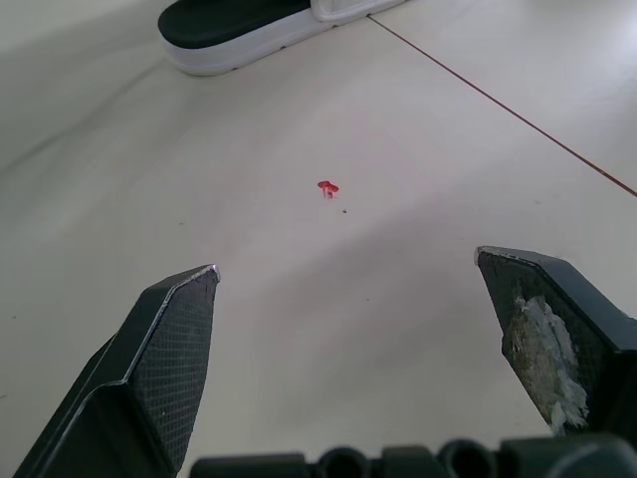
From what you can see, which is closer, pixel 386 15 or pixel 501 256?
pixel 501 256

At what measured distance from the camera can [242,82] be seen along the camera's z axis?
0.983ft

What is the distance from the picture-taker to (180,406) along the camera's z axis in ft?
0.242

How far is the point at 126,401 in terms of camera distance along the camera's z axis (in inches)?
2.36

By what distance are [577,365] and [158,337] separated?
0.238ft

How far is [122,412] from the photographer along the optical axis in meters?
0.060

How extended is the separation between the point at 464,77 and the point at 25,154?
320 mm

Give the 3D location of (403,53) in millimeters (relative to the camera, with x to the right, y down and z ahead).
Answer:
(63, -143, 296)

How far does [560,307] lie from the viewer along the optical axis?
69mm

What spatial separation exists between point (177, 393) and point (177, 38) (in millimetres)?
313

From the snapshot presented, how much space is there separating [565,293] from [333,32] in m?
0.312

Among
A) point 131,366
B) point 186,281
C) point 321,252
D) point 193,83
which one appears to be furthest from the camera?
point 193,83

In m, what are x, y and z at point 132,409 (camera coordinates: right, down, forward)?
(-0.030, 0.027, 0.061)

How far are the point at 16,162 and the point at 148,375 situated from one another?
0.291 m

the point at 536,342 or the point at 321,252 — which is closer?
the point at 536,342

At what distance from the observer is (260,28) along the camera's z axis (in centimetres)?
31.4

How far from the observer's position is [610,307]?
65 millimetres

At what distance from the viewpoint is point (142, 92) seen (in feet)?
0.999

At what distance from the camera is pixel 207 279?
9.7 centimetres

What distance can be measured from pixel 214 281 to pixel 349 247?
111 millimetres

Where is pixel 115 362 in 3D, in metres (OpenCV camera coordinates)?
(-0.033, 0.020, 0.062)

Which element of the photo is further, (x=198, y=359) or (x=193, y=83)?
(x=193, y=83)

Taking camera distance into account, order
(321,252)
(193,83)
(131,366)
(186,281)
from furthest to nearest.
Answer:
(193,83) > (321,252) > (186,281) > (131,366)
